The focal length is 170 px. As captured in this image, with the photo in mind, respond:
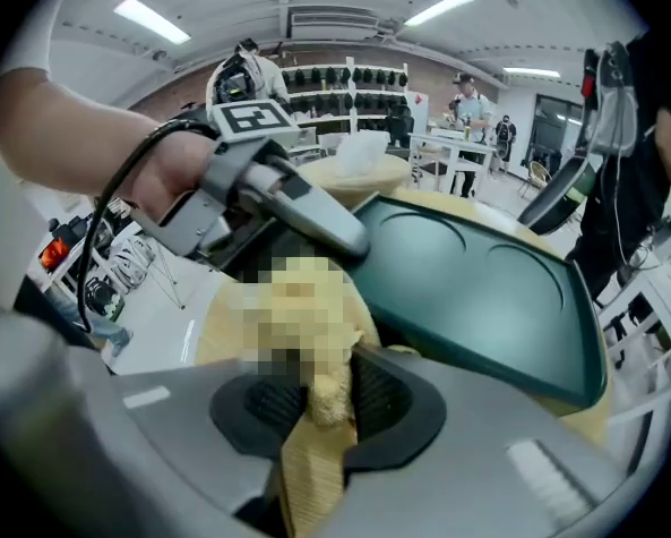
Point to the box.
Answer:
(478, 291)

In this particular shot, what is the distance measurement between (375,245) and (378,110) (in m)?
3.54

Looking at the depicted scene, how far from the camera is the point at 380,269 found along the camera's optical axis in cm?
13.0

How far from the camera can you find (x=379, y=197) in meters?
0.19

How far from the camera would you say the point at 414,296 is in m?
0.12

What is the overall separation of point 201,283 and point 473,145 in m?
2.79

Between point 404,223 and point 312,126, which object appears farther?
point 312,126

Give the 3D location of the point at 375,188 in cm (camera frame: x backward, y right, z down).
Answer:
(-21.5, 5.4, -10.9)

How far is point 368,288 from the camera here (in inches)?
4.77

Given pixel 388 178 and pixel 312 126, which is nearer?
pixel 388 178

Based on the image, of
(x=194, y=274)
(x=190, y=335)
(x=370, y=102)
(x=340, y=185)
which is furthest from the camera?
(x=370, y=102)

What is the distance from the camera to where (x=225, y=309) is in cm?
19.3

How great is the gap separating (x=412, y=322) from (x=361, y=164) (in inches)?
9.05

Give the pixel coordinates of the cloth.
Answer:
(307, 472)

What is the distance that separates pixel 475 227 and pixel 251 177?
205 mm

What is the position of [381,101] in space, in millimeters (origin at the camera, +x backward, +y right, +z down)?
(-2137, 826, -2890)

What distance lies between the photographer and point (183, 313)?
107.5 cm

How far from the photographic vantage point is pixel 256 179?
10.1 cm

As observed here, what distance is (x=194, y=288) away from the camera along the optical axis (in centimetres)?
124.9
